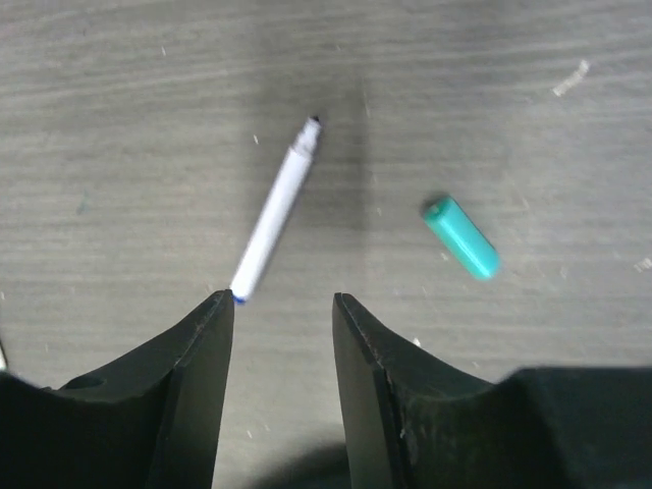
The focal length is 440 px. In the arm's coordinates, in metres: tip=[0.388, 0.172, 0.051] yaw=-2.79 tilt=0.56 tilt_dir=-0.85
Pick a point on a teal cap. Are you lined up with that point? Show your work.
Teal cap: at (445, 218)
Spot straight below the gripper: (301, 262)
Error right in the image ≈ 0.054 m
Error up in the image ≈ 0.026 m
Image right, in the arm's axes = (cos(yaw), sin(yaw)) = (cos(-2.79), sin(-2.79)) = (-0.939, -0.344)
Image up, in the arm's axes = (-sin(yaw), cos(yaw)) = (0.344, -0.939)
Move = error right × image right + error up × image up = 0.054 × (-0.939, -0.344) + 0.026 × (0.344, -0.939) = (-0.042, -0.043) m
Goal = tip + move = (0.388, 0.172) + (-0.042, -0.043) = (0.346, 0.129) m
Distance to move = √((-0.042)² + (-0.043)²) = 0.060 m
Lined up (within 0.02 m)? 0.060 ≥ 0.02, so no
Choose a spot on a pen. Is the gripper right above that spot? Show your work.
Pen: at (292, 173)
Spot straight below the gripper: (301, 262)
Error right in the image ≈ -0.002 m
Error up in the image ≈ 0.038 m
Image right, in the arm's axes = (cos(yaw), sin(yaw)) = (cos(-2.79), sin(-2.79)) = (-0.939, -0.344)
Image up, in the arm's axes = (-sin(yaw), cos(yaw)) = (0.344, -0.939)
Move = error right × image right + error up × image up = -0.002 × (-0.939, -0.344) + 0.038 × (0.344, -0.939) = (0.015, -0.035) m
Goal = tip + move = (0.388, 0.172) + (0.015, -0.035) = (0.403, 0.137) m
Distance to move = √(0.015² + (-0.035)²) = 0.038 m
Lined up (within 0.02 m)? 0.038 ≥ 0.02, so no
